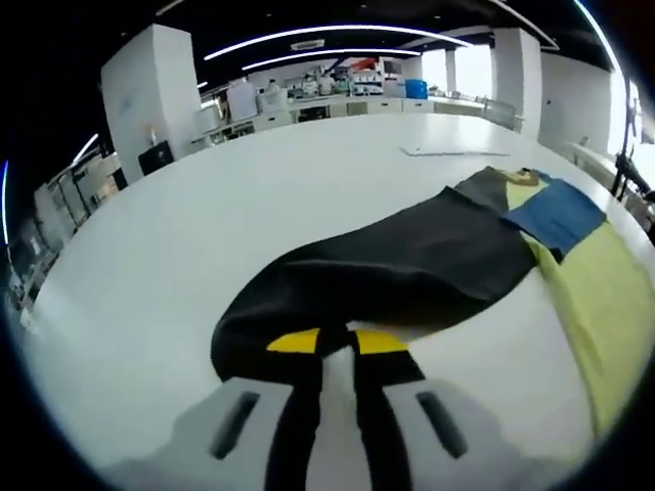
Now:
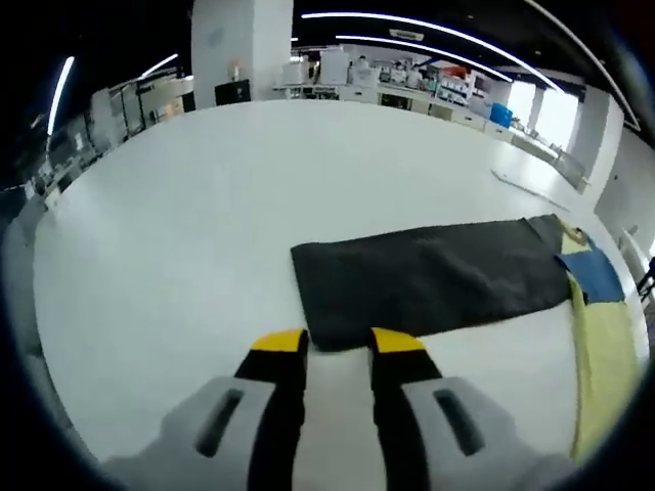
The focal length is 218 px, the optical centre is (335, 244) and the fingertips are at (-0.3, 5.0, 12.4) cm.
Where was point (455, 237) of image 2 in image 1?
[352, 247]
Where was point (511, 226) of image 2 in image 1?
[429, 207]
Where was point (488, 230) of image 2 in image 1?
[393, 226]
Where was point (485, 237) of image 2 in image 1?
[389, 239]
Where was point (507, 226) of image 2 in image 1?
[422, 209]
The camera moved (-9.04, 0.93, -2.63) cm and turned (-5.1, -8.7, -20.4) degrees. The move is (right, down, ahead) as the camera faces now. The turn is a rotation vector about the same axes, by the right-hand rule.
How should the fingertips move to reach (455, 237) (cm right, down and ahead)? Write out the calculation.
Match in image 1: (352, 247)
Lens distortion: too large to triangulate
Depth by eye ~ 19.6 cm
Right of the camera ~ 12.1 cm
Down from the camera ~ -0.7 cm
Offset = (right, down, depth) - fingertips = (12.1, -0.7, 19.6) - (-0.3, 5.0, 12.4) = (12.4, -5.7, 7.2) cm
Would closing now pinch that exact spot? no
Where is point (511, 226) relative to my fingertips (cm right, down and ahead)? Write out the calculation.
Match in image 1: (429, 207)
Lens distortion: too large to triangulate
Depth by eye ~ 21.5 cm
Right of the camera ~ 22.8 cm
Down from the camera ~ -2.3 cm
Offset = (right, down, depth) - fingertips = (22.8, -2.3, 21.5) - (-0.3, 5.0, 12.4) = (23.1, -7.3, 9.1) cm
Would closing now pinch that exact spot? no
